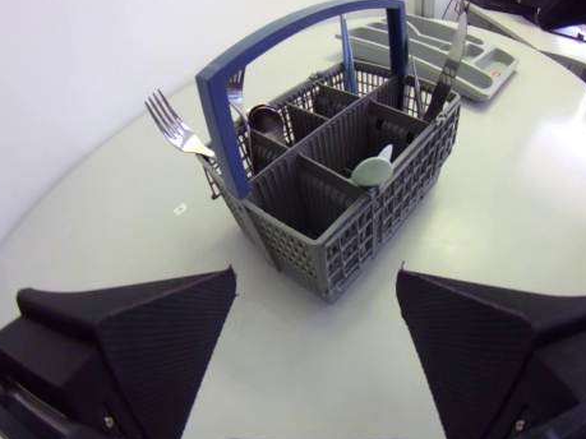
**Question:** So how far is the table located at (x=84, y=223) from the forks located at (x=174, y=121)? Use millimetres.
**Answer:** 324 millimetres or so.

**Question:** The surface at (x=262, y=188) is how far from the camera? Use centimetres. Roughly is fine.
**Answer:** The surface at (x=262, y=188) sits about 22 centimetres away.

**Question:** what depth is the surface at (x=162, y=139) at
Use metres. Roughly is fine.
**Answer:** It's about 0.50 metres away.

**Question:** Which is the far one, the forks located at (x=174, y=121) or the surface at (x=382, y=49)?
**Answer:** The surface at (x=382, y=49) is the farther one.

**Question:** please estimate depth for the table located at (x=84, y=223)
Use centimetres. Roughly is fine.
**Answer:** Roughly 40 centimetres from the viewpoint.

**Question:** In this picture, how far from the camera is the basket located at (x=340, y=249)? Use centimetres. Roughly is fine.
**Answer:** 19 centimetres.

